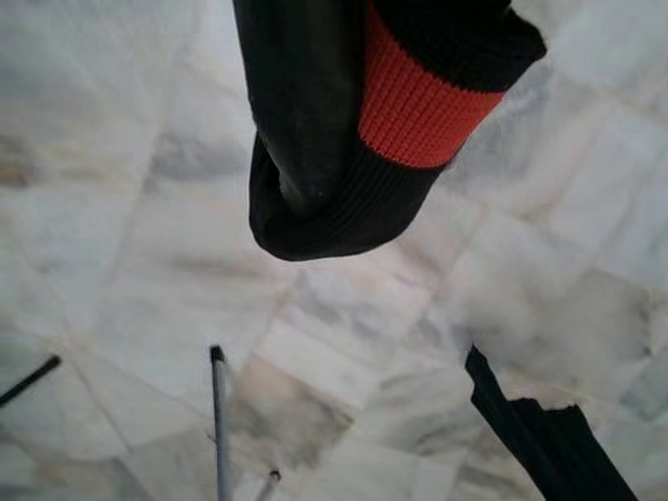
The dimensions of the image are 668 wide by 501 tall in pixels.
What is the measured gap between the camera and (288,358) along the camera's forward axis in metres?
0.896

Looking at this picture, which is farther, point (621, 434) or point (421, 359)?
point (621, 434)

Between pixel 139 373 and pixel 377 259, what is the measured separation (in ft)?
1.866

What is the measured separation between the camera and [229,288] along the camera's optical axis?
0.812 metres

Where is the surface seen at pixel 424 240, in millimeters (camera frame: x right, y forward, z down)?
(168, 784, -35)

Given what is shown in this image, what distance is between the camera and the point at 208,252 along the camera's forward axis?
776mm

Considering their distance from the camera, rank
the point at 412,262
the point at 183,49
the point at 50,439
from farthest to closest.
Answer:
1. the point at 50,439
2. the point at 412,262
3. the point at 183,49

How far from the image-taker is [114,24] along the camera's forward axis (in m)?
0.607

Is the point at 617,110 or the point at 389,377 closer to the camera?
the point at 617,110

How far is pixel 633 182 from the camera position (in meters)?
0.753

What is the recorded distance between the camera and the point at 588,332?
2.989 ft

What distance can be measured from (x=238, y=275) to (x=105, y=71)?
0.396 metres

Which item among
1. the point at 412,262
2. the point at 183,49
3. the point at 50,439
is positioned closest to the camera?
the point at 183,49

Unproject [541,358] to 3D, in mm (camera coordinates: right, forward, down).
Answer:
(465, 936, 223)

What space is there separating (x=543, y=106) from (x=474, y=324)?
439 mm

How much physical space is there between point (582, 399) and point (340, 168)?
117.2 cm

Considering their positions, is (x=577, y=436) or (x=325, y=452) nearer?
(x=577, y=436)

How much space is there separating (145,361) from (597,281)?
3.154 ft

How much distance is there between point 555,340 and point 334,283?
51.5 centimetres

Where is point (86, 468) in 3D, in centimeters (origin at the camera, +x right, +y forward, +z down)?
(-61.4, 102.5, 51.6)

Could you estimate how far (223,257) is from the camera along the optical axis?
78.2 cm

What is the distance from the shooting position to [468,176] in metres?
0.731

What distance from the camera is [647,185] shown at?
29.87 inches
